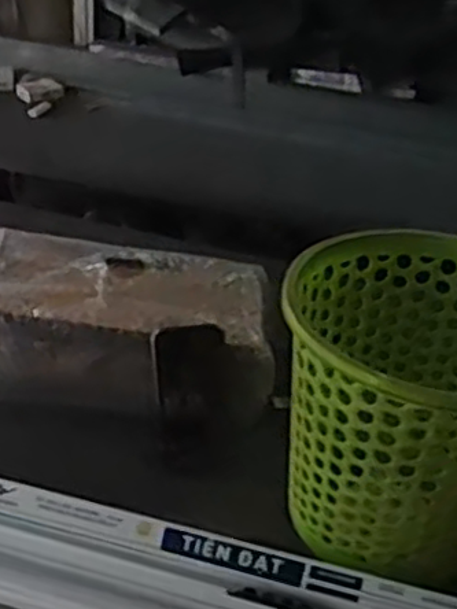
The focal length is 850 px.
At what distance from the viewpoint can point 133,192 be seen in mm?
2226

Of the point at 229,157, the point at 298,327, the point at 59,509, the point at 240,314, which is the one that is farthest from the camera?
the point at 229,157

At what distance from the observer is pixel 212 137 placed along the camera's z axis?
6.865ft

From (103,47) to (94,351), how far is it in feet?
5.363

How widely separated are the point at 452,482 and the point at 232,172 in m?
1.538

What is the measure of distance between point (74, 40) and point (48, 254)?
1570mm

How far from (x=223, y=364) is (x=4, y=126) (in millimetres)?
1459

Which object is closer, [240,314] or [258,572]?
[258,572]

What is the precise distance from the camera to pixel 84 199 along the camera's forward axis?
220.5 centimetres

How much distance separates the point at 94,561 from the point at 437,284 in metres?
0.408

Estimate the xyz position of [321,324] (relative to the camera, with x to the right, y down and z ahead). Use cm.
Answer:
(8.6, 1.9, 79.2)

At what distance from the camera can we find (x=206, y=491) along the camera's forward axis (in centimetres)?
84.9

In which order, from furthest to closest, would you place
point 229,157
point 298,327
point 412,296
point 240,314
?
point 229,157
point 240,314
point 412,296
point 298,327

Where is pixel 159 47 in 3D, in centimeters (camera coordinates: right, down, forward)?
(-17.8, -65.4, 227.8)

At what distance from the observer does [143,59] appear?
230.3 cm

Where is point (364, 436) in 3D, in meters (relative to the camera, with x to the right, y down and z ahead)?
(0.103, 0.100, 0.636)

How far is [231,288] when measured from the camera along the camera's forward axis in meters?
0.954

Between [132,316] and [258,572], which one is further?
[132,316]

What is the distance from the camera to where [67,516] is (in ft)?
2.377

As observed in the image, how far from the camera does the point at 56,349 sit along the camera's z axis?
875mm

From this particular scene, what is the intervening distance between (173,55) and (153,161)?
0.295 meters

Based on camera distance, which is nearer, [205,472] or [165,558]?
[165,558]

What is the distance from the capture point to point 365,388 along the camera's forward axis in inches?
23.87
